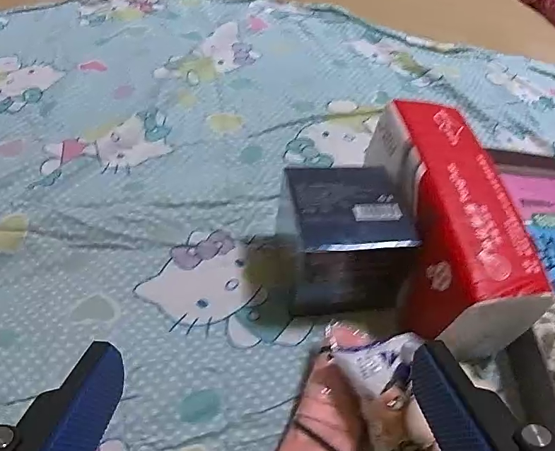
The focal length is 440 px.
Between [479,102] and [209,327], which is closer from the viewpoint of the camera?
[209,327]

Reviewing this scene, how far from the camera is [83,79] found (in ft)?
1.262

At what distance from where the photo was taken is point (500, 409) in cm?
8.1

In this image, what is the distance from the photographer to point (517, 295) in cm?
21.0

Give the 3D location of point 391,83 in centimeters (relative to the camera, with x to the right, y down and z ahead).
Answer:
(13.1, -16.3, 47.0)

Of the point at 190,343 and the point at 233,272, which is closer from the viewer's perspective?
the point at 190,343

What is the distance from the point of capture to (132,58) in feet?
1.366

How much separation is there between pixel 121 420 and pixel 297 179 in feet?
0.589

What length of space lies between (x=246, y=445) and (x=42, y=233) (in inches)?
7.72

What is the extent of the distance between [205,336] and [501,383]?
0.697 ft

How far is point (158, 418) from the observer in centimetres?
21.8

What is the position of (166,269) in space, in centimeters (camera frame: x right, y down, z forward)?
(-7.4, 2.9, 28.3)

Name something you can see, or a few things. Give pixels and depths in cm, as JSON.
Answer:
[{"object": "pink packet", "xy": [318, 429], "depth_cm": 22.2}, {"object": "tissue pack", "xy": [466, 223], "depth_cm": 23.8}, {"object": "dark blue box", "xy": [346, 244], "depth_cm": 24.4}]

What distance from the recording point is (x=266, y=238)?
1.045ft

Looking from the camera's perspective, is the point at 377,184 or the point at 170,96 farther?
the point at 170,96

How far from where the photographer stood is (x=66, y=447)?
0.076 meters

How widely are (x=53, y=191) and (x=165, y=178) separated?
8.9cm

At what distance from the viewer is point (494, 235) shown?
0.235 metres
